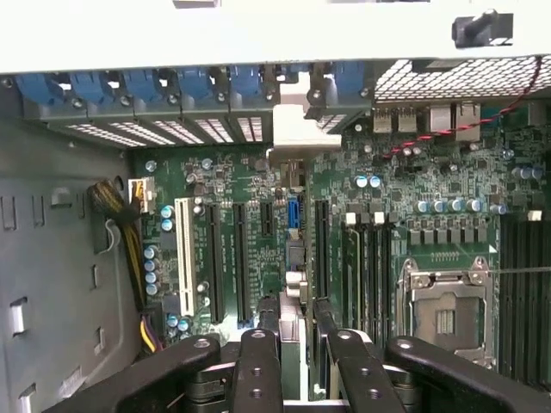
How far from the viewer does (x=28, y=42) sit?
0.100 meters

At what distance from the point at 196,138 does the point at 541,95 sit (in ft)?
0.734

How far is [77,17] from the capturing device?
0.099 m

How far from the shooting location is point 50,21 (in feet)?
0.326

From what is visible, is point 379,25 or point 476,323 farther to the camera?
point 476,323

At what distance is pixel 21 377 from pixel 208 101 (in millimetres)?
137

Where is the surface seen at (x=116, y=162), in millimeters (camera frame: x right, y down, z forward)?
(-108, -33, 231)

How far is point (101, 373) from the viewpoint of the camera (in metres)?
0.200

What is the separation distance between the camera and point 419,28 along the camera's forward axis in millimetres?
103

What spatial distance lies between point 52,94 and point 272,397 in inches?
5.31

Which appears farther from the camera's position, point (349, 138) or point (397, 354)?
point (349, 138)

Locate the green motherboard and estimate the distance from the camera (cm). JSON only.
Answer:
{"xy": [431, 215], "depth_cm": 25.7}

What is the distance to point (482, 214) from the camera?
0.257 m

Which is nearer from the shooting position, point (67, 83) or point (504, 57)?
point (504, 57)

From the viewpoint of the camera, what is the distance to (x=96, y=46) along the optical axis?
0.330 feet

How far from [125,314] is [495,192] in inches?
11.31

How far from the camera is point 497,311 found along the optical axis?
26.3cm

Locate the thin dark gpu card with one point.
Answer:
(294,259)

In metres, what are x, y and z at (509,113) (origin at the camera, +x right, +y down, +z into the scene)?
(0.171, -0.071, 0.244)
